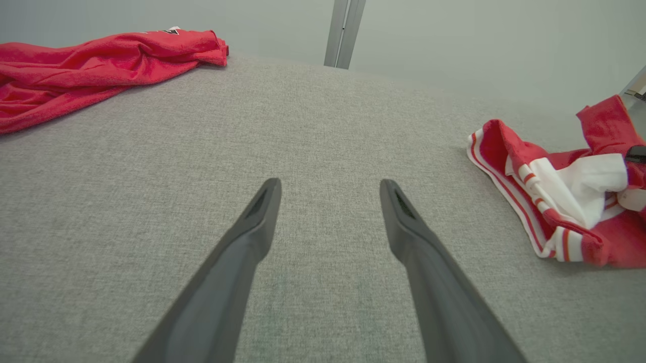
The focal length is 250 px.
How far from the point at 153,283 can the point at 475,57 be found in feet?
2.854

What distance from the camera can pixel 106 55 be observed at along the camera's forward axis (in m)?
0.236

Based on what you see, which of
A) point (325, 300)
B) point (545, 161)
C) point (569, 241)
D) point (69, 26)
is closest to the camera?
point (325, 300)

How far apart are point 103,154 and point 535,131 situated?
1.650ft

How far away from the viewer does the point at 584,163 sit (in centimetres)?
20.2

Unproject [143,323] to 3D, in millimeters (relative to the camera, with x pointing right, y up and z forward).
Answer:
(-91, -76, 119)

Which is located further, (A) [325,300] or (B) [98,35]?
(B) [98,35]

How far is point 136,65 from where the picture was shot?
0.820 feet

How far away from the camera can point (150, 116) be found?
218 mm

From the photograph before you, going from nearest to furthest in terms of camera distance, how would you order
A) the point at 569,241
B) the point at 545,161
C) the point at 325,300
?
the point at 325,300
the point at 569,241
the point at 545,161

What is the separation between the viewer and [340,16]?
615 mm

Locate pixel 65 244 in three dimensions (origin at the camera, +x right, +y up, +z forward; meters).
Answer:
(-0.149, -0.041, 0.134)

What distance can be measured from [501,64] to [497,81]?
5.3 cm

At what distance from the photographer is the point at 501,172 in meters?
0.228

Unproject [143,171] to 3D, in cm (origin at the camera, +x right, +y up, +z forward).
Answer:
(-13.1, 0.2, 17.6)

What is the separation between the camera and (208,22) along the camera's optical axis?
1.997 feet

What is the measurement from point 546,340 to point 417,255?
162mm

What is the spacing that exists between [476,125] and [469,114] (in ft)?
0.111

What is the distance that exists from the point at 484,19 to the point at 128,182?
0.832 m

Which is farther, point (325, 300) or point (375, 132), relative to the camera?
point (375, 132)

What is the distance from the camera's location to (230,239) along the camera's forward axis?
73 millimetres

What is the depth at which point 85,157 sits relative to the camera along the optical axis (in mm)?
176

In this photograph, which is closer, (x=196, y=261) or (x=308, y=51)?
(x=196, y=261)
